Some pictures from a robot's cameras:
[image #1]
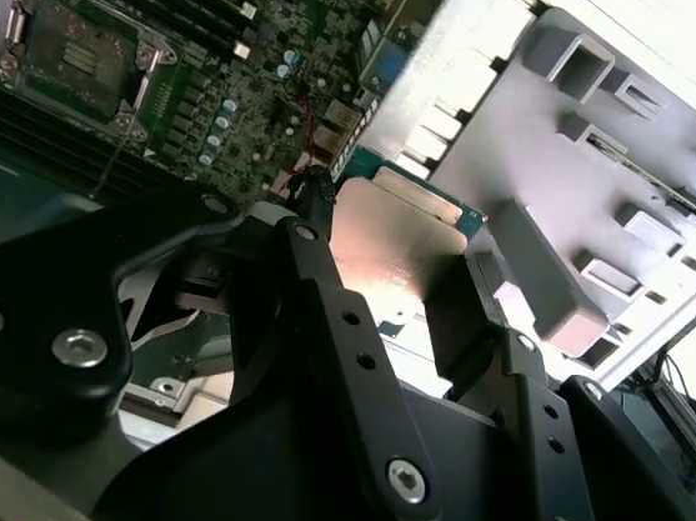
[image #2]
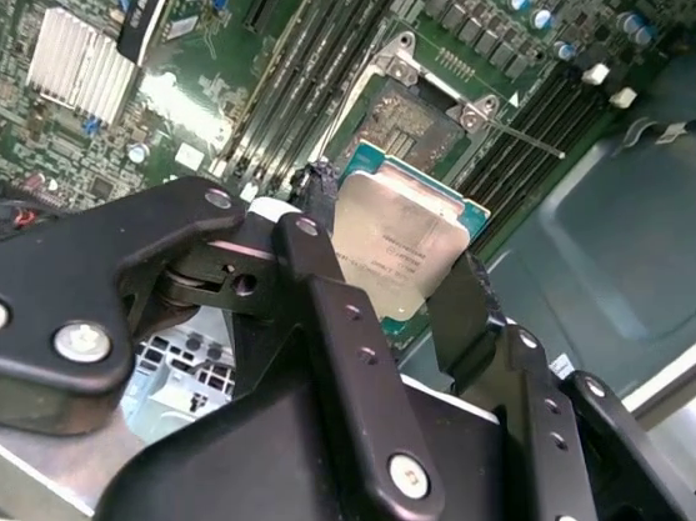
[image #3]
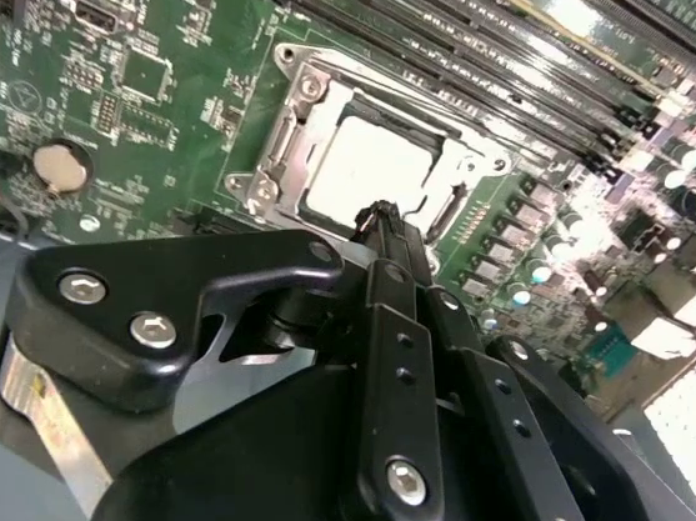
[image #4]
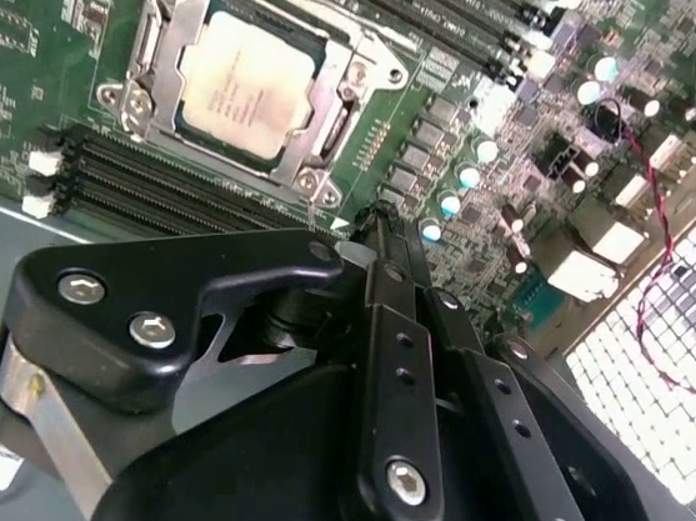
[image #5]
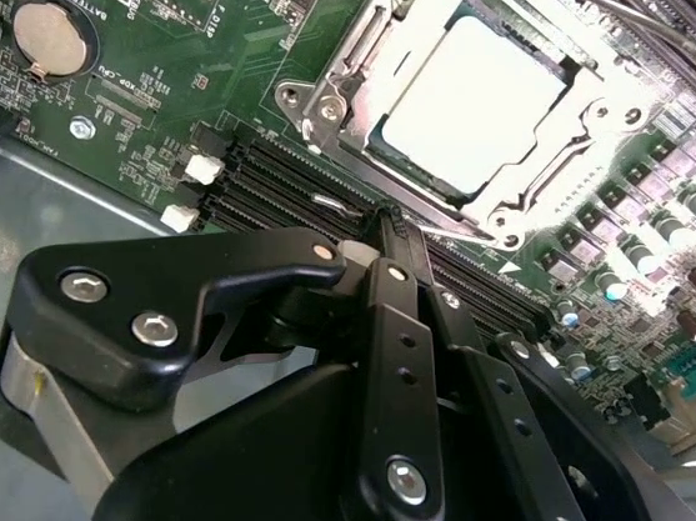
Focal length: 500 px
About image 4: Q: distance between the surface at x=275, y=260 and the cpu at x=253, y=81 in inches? 4.0 inches
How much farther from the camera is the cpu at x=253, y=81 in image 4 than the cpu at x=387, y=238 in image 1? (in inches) 1.2 inches
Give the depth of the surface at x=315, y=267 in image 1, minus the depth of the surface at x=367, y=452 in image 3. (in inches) 1.5 inches
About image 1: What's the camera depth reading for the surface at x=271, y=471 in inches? 2.6 inches
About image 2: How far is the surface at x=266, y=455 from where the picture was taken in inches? 2.5 inches
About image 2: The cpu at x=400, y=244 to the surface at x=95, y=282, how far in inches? 3.8 inches
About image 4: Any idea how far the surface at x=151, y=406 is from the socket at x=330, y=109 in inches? 5.6 inches
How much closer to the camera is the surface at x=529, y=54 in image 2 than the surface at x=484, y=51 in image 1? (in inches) 2.8 inches
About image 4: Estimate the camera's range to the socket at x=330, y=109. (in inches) 7.4 inches
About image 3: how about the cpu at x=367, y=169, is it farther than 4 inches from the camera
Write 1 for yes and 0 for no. 1
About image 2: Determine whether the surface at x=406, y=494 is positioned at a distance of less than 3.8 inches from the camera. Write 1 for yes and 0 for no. 1
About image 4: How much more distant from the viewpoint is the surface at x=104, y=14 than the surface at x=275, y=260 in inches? 2.9 inches
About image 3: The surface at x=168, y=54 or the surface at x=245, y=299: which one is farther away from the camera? The surface at x=168, y=54
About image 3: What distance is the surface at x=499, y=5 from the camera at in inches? 6.8 inches
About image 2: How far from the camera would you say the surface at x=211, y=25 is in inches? 9.8 inches
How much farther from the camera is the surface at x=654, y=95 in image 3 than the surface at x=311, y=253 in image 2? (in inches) 2.9 inches
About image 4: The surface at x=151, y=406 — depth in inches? 2.9 inches
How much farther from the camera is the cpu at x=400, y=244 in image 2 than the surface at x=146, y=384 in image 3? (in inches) 3.2 inches
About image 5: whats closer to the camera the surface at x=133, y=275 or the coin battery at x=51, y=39 The surface at x=133, y=275
